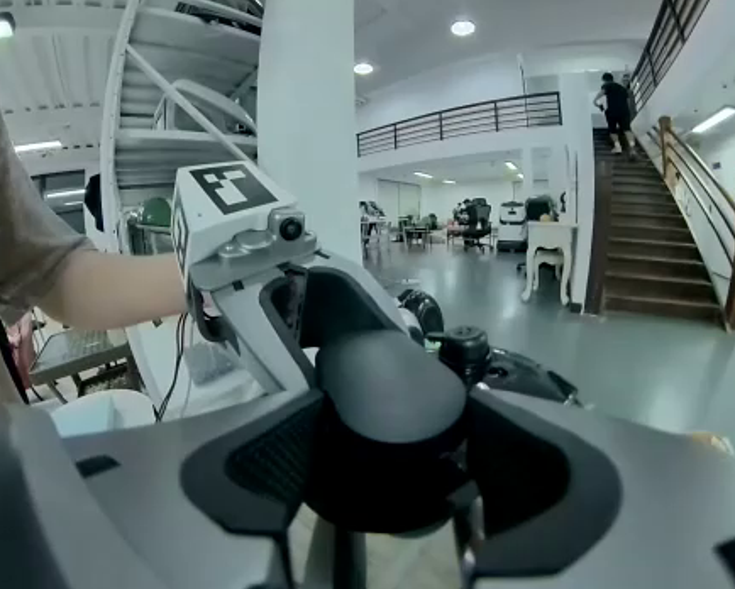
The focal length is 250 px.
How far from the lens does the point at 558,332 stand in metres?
1.621

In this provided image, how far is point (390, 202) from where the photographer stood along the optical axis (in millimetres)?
7119

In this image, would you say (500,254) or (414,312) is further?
(500,254)

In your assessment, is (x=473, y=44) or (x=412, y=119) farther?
(x=412, y=119)

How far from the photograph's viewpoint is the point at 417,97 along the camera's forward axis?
5.584m

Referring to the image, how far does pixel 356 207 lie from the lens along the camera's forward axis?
0.821 metres

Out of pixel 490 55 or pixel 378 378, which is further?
pixel 490 55

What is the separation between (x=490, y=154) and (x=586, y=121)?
4.454 meters

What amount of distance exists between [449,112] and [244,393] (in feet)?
23.161

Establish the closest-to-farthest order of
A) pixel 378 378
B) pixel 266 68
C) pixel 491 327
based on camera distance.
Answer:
pixel 378 378 → pixel 266 68 → pixel 491 327

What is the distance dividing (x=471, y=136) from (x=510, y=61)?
7.288ft

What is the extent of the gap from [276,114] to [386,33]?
6356mm

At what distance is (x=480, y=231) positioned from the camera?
4953 mm

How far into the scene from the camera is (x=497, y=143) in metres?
4.805

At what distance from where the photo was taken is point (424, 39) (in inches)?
161.87

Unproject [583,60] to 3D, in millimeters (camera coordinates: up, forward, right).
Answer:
(5443, 3217, 5012)

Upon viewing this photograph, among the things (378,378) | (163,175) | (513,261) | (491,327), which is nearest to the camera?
(378,378)

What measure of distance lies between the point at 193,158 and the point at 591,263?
105.27 inches

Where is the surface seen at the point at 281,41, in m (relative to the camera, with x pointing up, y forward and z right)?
(0.757, 0.547, -0.287)

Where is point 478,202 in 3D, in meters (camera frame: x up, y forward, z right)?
(1.905, 4.766, 2.301)

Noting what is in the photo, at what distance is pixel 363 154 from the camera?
23.021ft

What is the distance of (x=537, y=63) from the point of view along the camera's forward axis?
3903 millimetres

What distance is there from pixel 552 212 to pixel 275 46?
2605 millimetres
